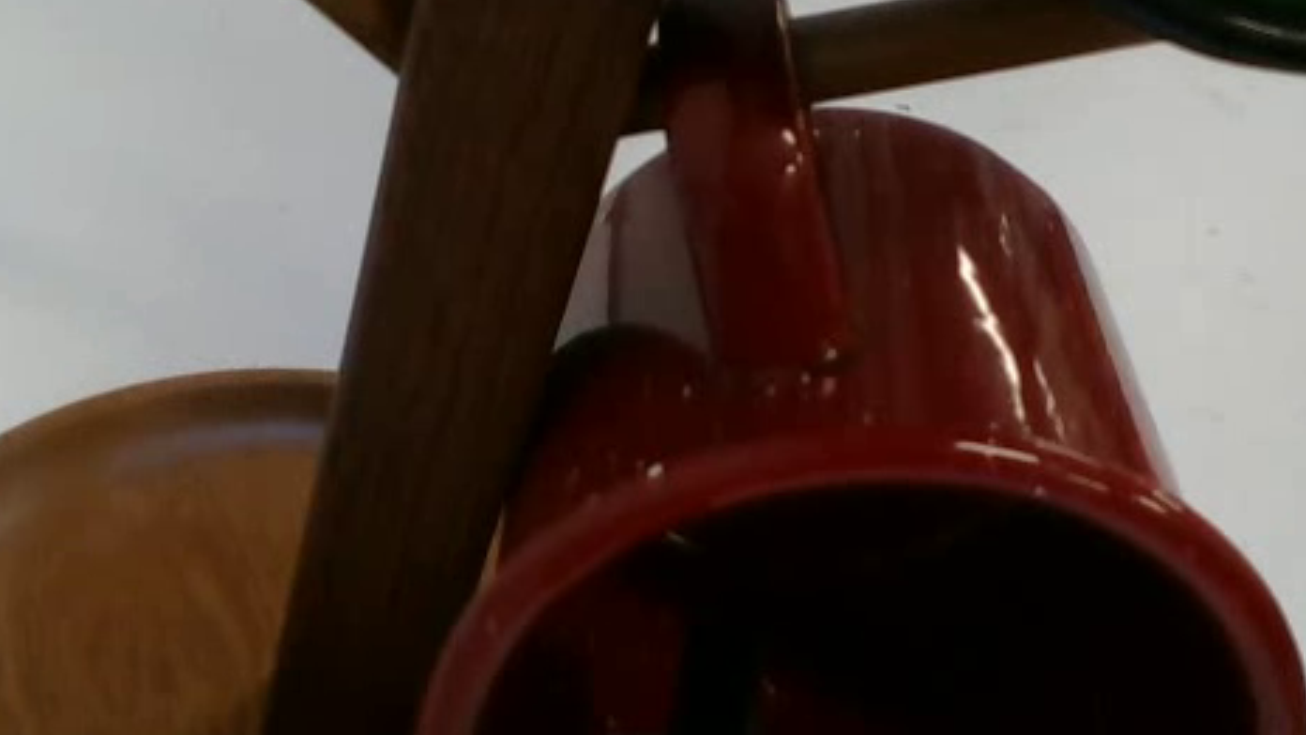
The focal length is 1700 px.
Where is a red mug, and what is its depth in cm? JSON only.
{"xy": [840, 381], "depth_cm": 18.1}
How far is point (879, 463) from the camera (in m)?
0.17
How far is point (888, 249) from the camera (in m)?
0.20
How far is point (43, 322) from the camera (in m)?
0.33
